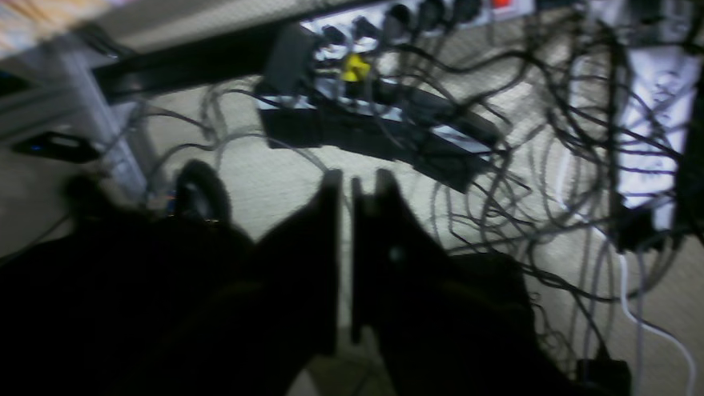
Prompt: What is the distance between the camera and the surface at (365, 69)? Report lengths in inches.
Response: Approximately 34.8 in

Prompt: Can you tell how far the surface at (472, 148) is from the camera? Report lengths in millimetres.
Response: Approximately 896 mm

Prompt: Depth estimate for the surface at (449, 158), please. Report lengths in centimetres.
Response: Approximately 91.7 cm

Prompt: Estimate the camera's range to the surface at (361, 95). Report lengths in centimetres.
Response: Approximately 90.9 cm

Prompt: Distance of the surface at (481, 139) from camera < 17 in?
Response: Nope

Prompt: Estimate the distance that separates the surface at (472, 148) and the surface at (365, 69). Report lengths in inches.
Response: Approximately 10.5 in

